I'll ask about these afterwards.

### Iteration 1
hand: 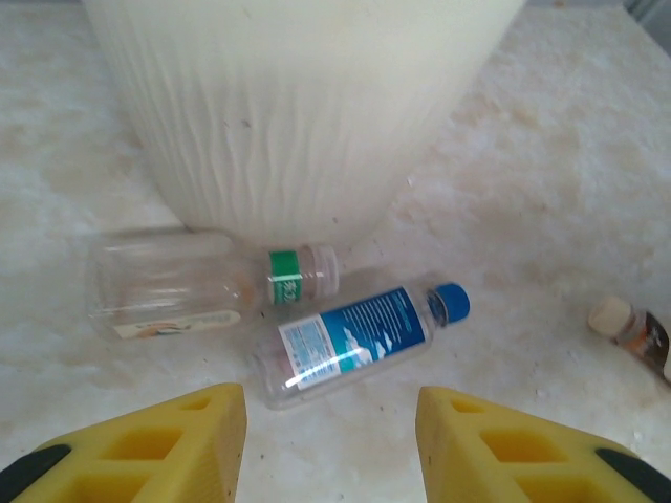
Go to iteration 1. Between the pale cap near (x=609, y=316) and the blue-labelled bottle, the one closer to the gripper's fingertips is the blue-labelled bottle.

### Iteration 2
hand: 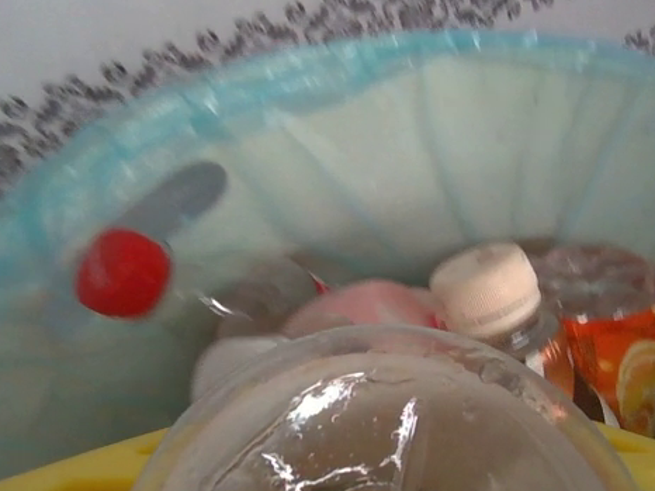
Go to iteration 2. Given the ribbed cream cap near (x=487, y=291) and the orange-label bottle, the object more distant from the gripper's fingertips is the orange-label bottle.
